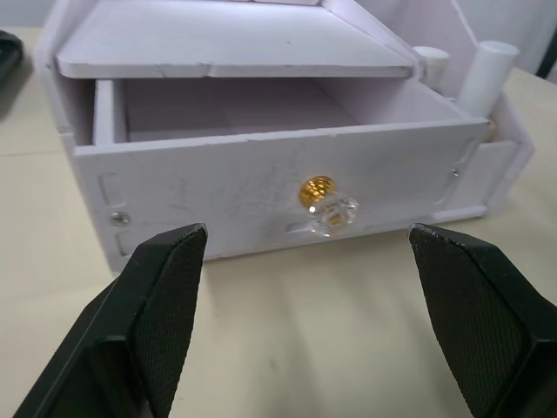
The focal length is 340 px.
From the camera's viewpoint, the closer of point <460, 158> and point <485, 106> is point <460, 158>.
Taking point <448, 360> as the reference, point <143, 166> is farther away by 2.7 cm.
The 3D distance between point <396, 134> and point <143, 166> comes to 8.9 cm.
